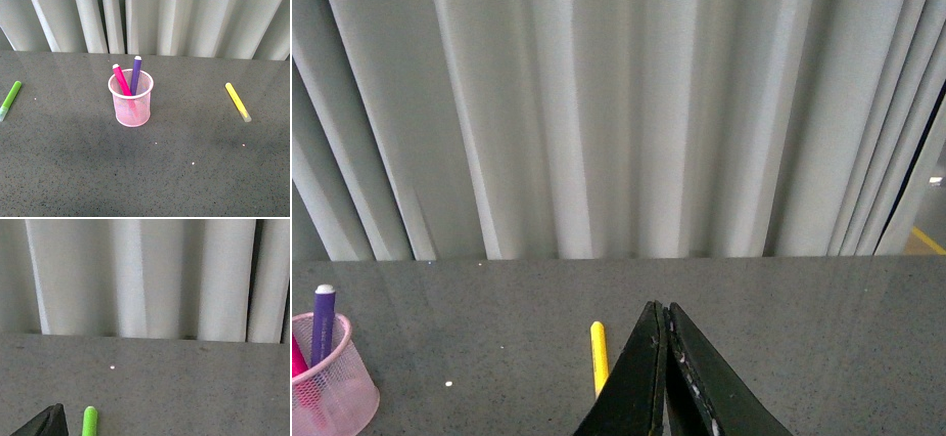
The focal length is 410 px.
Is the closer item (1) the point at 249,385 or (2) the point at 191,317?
(1) the point at 249,385

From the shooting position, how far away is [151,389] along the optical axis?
552mm

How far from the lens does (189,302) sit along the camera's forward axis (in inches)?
26.25

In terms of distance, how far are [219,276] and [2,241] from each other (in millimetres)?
330

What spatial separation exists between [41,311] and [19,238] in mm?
113

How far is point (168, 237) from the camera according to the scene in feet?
1.923

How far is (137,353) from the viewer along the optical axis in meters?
0.629

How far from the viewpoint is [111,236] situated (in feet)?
2.033

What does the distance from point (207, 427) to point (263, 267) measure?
0.253m

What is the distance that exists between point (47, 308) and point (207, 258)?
25.7cm

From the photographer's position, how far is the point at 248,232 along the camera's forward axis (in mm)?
557

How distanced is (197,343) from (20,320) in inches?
11.83

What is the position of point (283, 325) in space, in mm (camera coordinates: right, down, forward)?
(227, -3, 651)

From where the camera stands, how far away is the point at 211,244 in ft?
1.921

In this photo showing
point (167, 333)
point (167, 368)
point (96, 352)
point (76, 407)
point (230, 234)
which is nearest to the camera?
point (76, 407)

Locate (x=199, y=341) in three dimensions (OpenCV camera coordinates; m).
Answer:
(0.088, 0.022, 0.656)

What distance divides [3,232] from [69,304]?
0.141m

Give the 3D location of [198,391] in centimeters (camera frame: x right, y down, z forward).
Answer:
(7.2, 8.6, 54.5)

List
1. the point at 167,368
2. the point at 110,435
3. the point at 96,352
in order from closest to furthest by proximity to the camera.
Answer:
the point at 110,435
the point at 167,368
the point at 96,352

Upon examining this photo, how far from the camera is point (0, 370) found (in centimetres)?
59.5

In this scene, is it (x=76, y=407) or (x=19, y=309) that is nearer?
(x=76, y=407)

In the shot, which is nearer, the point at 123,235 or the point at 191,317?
the point at 123,235

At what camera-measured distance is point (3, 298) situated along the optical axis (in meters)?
0.685
